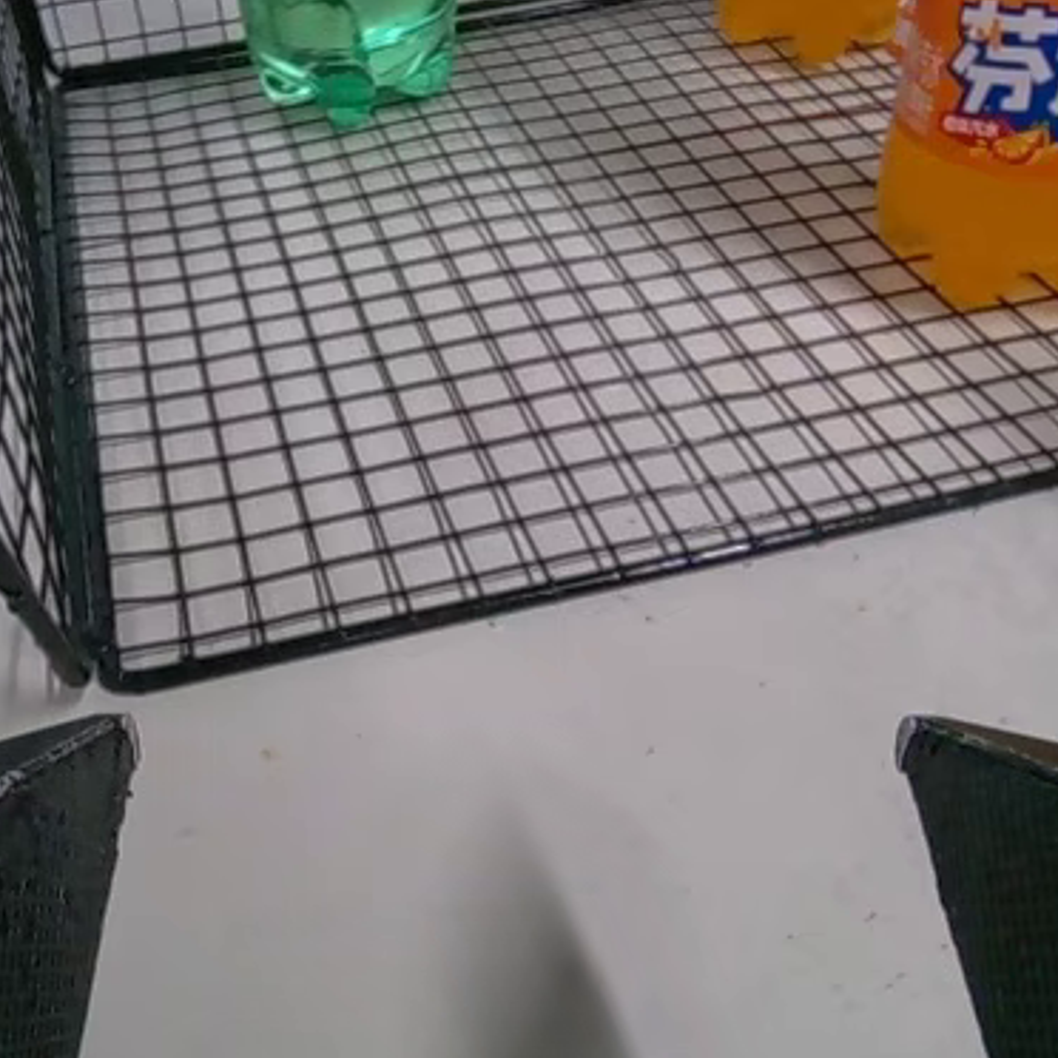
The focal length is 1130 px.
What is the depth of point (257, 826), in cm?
16.6
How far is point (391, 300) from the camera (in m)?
0.26
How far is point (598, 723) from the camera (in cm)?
17.4
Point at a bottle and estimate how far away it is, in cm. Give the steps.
Position in the image: (345, 46)
Edges: (251, 55), (453, 55)
Apparent size = 453 - 251 = 202 px
Actual size ≈ 5.8 cm
Depth = focal length · actual size / apparent size = 1130 · 5.8 / 202 = 32.4 cm
